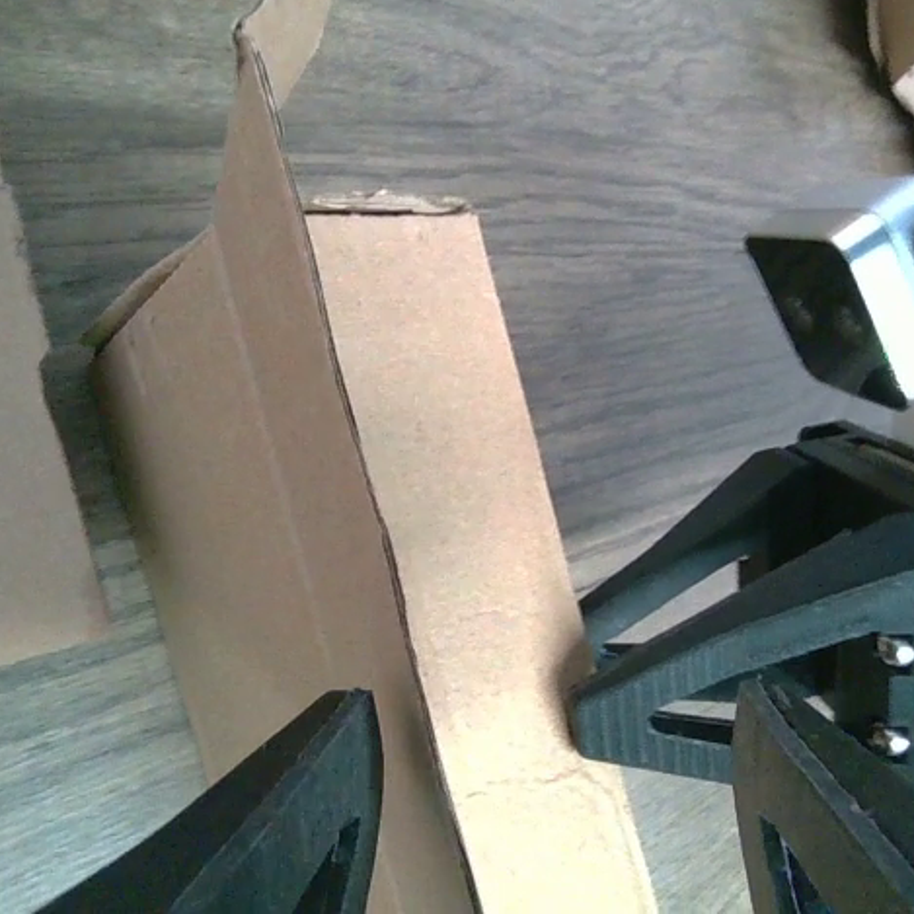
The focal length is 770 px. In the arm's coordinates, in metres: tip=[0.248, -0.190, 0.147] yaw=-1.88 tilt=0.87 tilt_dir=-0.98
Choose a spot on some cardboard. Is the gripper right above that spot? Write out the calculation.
Cardboard: at (10, 591)
Where the gripper would land: (253, 673)
Offset right in the image ≈ -0.057 m
Offset up in the image ≈ 0.021 m
Image right, in the arm's axes = (cos(yaw), sin(yaw)) = (cos(-1.88), sin(-1.88)) = (-0.304, -0.953)
Image up, in the arm's axes = (-sin(yaw), cos(yaw)) = (0.953, -0.304)
Move = offset right × image right + offset up × image up = -0.057 × (-0.304, -0.953) + 0.021 × (0.953, -0.304) = (0.037, 0.048) m
Target = tip + move = (0.248, -0.190) + (0.037, 0.048) = (0.285, -0.142) m
Distance to move = √(0.037² + 0.048²) = 0.061 m
Lined up (within 0.02 m)? 0.061 ≥ 0.02, so no
